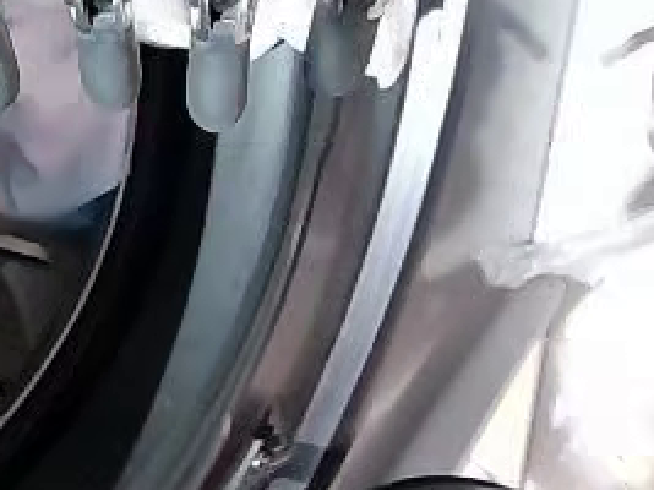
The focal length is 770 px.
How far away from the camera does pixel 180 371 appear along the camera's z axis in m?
0.296

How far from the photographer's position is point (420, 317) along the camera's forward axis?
321 mm

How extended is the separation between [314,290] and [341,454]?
0.072m

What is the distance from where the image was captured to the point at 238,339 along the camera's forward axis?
0.947 feet

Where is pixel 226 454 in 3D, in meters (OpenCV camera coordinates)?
(-0.037, 0.079, 0.289)

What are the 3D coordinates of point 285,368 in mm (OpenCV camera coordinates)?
(-16, 47, 298)

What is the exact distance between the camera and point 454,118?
11.35 inches

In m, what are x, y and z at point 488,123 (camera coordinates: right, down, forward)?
(0.056, -0.044, 0.315)

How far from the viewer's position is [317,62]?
17.2 cm

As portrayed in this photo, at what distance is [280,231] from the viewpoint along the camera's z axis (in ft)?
0.926

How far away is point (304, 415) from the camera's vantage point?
1.008 feet

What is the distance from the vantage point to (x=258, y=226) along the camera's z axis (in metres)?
0.282

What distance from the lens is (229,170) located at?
0.284 metres
